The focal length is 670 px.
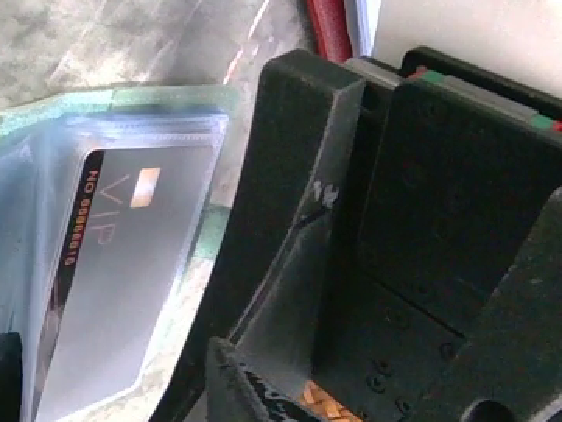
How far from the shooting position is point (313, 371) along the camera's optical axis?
19.0 centimetres

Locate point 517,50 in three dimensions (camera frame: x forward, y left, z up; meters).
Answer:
(0.143, -0.044, 0.030)

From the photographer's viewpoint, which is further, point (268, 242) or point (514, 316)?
point (268, 242)

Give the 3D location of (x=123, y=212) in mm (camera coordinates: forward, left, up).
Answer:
(168, 40, 0)

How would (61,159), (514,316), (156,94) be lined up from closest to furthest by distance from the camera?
1. (514,316)
2. (61,159)
3. (156,94)

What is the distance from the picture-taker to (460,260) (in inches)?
5.86

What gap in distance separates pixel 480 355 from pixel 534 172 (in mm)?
34

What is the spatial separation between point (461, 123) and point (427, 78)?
12mm

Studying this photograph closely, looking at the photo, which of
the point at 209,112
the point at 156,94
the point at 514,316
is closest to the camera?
the point at 514,316

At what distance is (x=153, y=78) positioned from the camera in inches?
7.15

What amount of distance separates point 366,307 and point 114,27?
9.0 centimetres

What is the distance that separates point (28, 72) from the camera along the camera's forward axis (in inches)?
5.52

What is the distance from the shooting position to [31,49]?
0.453ft

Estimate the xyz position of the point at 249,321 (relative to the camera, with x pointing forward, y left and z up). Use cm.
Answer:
(15.0, 0.7, -2.5)

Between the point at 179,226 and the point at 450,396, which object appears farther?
the point at 179,226

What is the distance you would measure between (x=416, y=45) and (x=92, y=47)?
0.072 m

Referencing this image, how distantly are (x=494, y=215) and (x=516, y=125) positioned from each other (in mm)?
18

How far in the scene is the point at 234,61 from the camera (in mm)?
215

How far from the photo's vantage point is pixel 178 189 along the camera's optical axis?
7.29 inches

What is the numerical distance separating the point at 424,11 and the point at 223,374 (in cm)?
8.6

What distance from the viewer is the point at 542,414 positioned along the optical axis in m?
0.122

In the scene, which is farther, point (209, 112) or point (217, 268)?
point (209, 112)

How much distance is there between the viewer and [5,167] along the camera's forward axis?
0.456 ft
